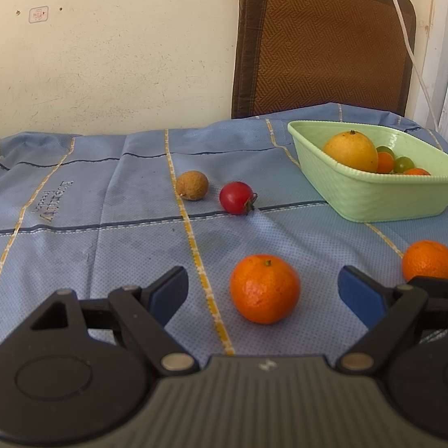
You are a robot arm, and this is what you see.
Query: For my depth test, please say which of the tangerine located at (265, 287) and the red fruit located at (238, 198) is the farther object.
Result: red fruit
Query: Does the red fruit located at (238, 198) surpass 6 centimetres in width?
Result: No.
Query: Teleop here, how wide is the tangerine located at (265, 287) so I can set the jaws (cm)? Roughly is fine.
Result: 4
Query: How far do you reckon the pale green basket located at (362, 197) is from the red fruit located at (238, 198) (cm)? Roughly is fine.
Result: 10
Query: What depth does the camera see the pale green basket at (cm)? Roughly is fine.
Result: 24
